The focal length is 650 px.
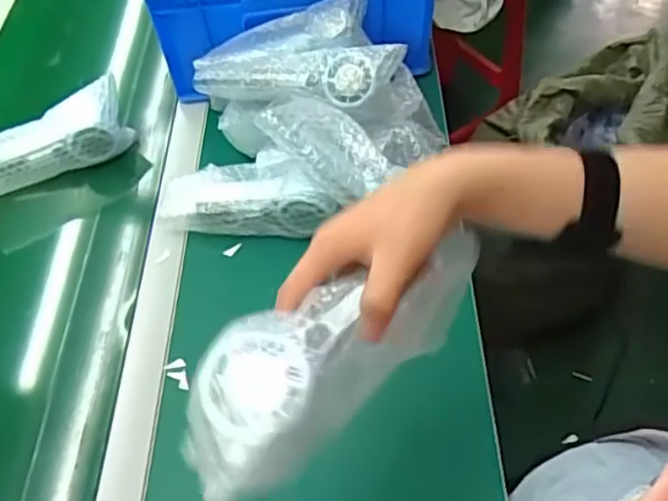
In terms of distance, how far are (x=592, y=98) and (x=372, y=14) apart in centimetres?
55.1

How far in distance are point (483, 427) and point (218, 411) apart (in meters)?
0.31

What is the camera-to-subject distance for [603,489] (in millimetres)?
419

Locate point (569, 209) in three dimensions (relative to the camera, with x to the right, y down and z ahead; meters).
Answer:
(0.134, -0.023, 0.376)

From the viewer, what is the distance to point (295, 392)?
31.9 cm

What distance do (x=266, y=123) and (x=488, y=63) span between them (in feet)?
3.90

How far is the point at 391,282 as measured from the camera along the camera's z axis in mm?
342

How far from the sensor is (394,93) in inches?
28.37

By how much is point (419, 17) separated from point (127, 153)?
0.40 meters

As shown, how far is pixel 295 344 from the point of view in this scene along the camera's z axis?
1.100ft

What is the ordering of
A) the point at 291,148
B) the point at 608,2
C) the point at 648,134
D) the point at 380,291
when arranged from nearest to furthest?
the point at 380,291
the point at 291,148
the point at 648,134
the point at 608,2

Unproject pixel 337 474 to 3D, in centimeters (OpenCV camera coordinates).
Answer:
(0.3, 18.7, 54.5)

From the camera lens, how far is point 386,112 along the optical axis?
27.88 inches

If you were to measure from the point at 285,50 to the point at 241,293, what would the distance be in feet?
0.87

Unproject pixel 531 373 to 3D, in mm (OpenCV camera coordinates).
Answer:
(414, 257, 1381)

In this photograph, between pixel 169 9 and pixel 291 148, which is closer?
pixel 291 148

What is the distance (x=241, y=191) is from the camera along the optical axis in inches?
27.25

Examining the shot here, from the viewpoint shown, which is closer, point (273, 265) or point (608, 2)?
point (273, 265)

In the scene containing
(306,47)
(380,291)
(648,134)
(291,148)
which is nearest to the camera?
(380,291)

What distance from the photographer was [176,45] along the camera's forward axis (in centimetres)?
76.4

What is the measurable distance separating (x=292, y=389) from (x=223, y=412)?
0.04m

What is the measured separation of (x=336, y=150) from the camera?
63.4 centimetres
